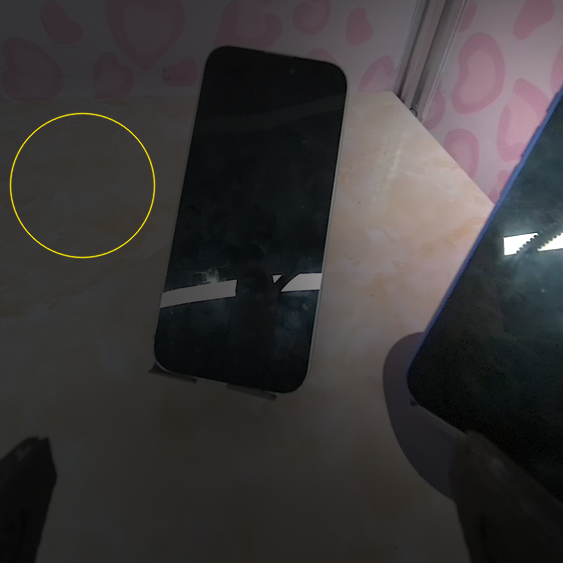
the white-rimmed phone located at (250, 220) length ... 15 cm.
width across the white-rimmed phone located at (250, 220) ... 7 cm.
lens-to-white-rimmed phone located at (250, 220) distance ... 19 cm.
